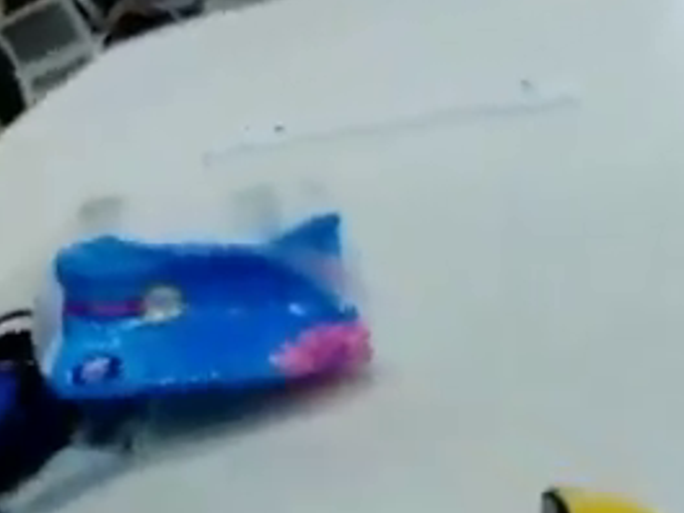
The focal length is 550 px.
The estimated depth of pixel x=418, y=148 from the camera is 36.0 centimeters.
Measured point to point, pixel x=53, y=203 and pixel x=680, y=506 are 49.2 centimeters apart.
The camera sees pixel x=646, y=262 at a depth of 23.2 centimeters.
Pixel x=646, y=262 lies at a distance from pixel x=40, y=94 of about 288.2 centimeters.
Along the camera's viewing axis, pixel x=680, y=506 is 14.5 centimeters out.
